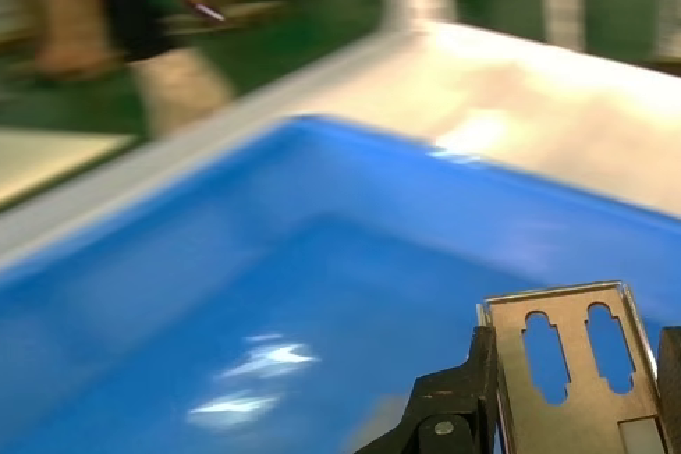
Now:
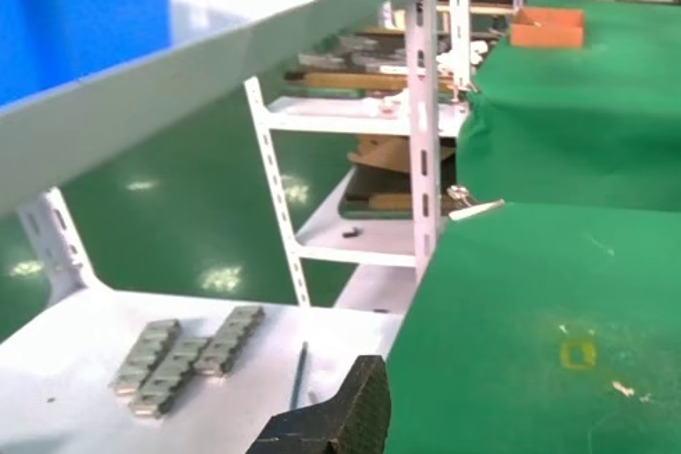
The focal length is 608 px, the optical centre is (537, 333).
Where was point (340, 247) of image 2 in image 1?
hidden
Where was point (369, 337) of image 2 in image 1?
out of view
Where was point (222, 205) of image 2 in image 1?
hidden
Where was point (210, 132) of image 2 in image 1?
hidden
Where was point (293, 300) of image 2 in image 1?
hidden
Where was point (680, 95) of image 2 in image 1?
out of view
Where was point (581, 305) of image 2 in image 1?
out of view
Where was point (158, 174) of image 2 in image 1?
hidden
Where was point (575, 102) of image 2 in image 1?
out of view
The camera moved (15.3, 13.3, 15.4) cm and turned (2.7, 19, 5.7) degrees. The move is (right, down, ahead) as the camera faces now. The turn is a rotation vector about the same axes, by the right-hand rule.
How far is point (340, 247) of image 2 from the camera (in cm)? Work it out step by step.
In image 1: hidden, so can't triangulate
Depth by eye ≈ 156.1 cm
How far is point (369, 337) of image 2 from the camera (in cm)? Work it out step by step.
In image 1: out of view, so can't triangulate
Depth by eye ≈ 72.1 cm
